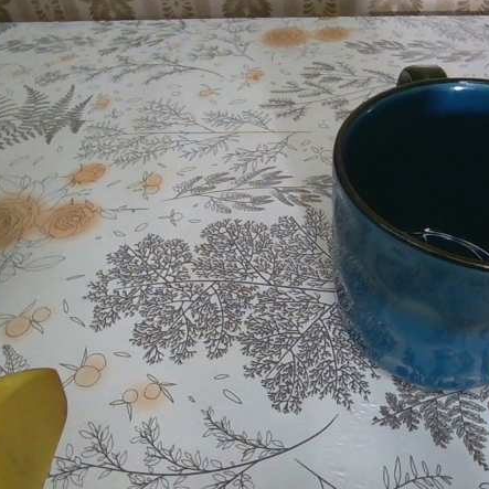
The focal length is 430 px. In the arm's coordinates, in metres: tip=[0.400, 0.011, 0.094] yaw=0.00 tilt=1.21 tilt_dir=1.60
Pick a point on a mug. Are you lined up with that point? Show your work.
Mug: pixel (469, 236)
Spot straight below the gripper: (294, 482)
Error right in the picture ≈ 0.087 m
Error up in the picture ≈ 0.093 m
Picture right, in the arm's axes = (cos(yaw), sin(yaw)) = (cos(0.00), sin(0.00)) = (1.000, 0.000)
Picture up, in the arm's axes = (-sin(yaw), cos(yaw)) = (0.000, 1.000)
Move = error right · picture right + error up · picture up = 0.087 · (1.000, 0.000) + 0.093 · (0.000, 1.000) = (0.087, 0.093) m
Target = tip + move = (0.400, 0.011) + (0.087, 0.093) = (0.487, 0.104) m
Length of the move = √(0.087² + 0.093²) = 0.127 m
Lined up (within 0.02 m)? 0.127 ≥ 0.02, so no
